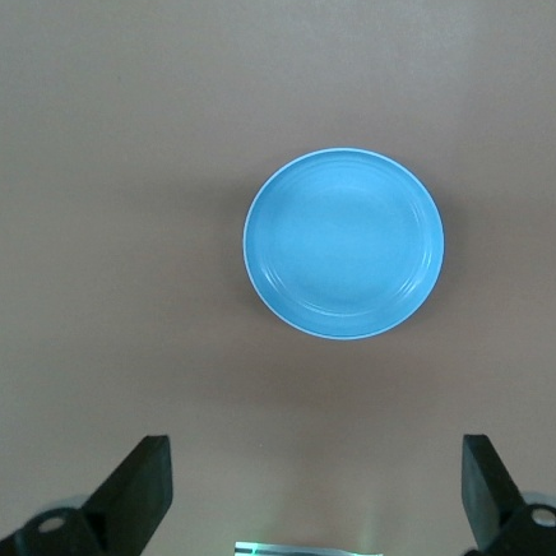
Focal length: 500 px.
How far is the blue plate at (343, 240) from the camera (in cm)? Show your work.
True span: about 19.7 cm
Edges: (244, 243), (443, 243)
Span in pixels = 443 - 244 = 199 px
Distance = focal length * true span / span in pixels = 500 * 19.7 / 199 = 49.5 cm
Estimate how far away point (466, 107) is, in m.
0.471
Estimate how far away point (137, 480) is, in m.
0.125
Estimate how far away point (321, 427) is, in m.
0.582
